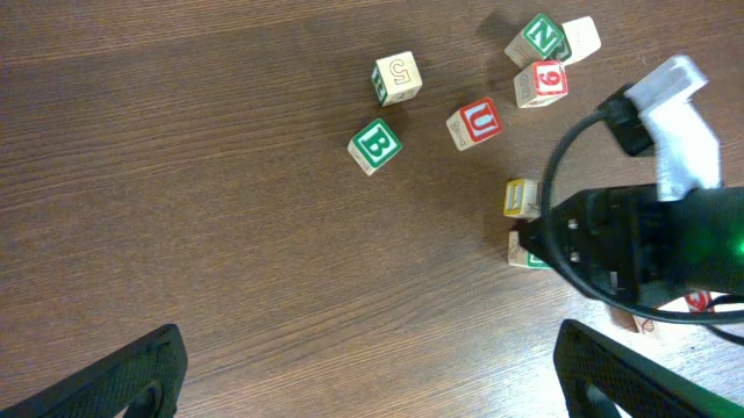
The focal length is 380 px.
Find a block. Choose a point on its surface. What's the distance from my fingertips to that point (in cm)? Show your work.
Where the fingertips would meet: pixel (369, 343), depth ≈ 9.5 cm
Block: pixel (396, 77), depth ≈ 29.7 cm
Ahead = object depth - fingertip depth = 29.7 - 9.5 = 20.2 cm
Right of the fingertips ≈ 2.0 cm
Down from the fingertips ≈ -13.8 cm
Total distance = √(ahead² + right² + down²) = √(20.2² + 2.0² + (-13.8)²) = 24.5 cm
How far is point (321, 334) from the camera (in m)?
0.302
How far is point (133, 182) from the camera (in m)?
0.290
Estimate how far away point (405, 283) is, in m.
0.316
